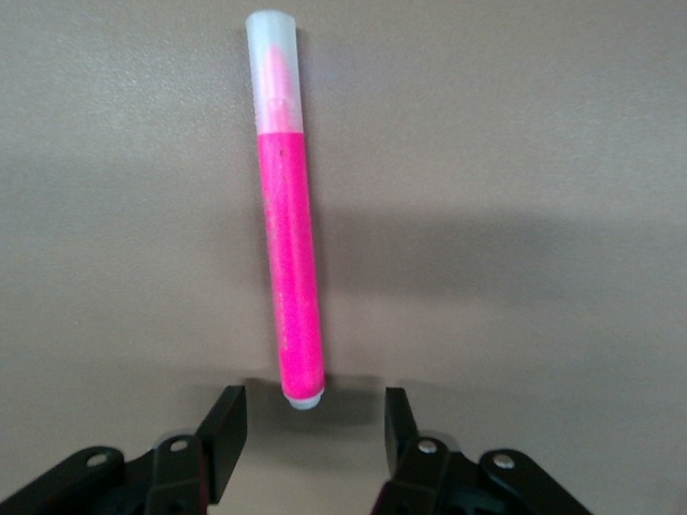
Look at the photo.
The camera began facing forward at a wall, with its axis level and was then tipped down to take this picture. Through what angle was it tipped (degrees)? 79 degrees
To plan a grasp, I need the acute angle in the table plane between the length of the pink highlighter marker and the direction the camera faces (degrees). 1 degree
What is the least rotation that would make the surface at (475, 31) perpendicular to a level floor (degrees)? 90 degrees
